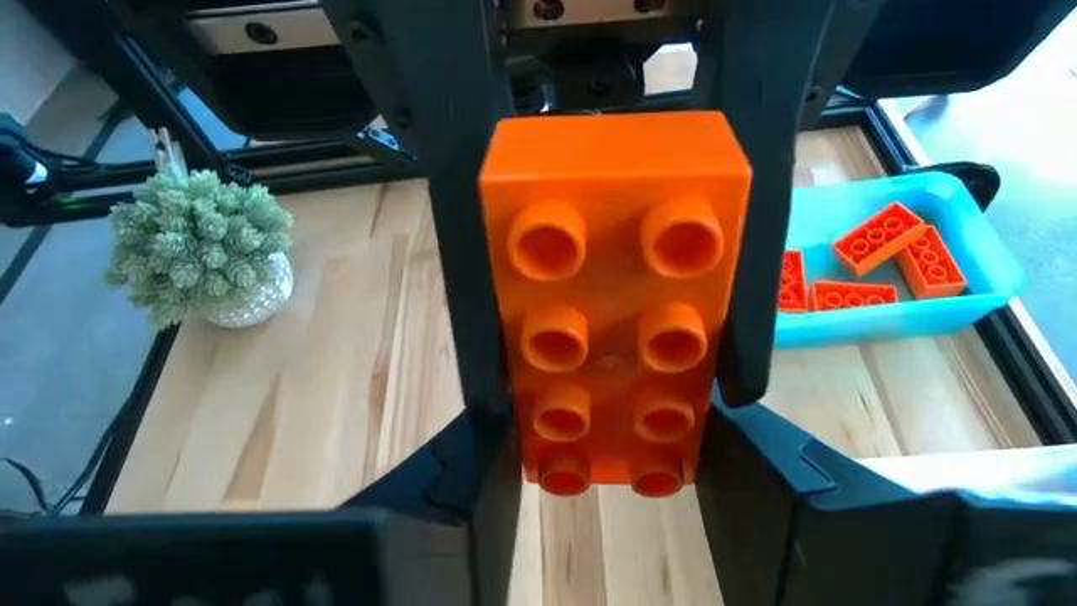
Distance to the camera of the orange studded block at 615,217, compared with the red-orange studded block at 795,303: closer.
The red-orange studded block at 795,303 lies, in relation to the orange studded block at 615,217, on the right side of it in the image.
